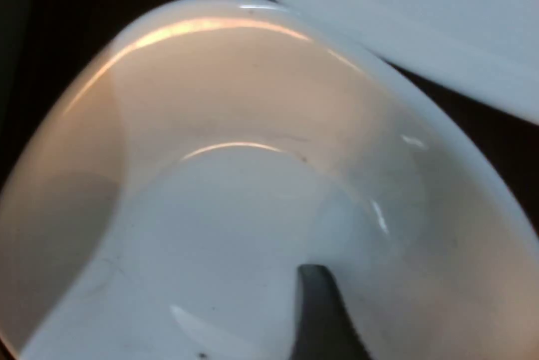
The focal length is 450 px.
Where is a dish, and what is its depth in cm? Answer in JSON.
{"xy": [219, 199], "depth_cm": 13.6}
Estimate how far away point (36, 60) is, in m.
0.129
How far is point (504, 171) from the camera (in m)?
0.106
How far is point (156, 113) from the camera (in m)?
0.130
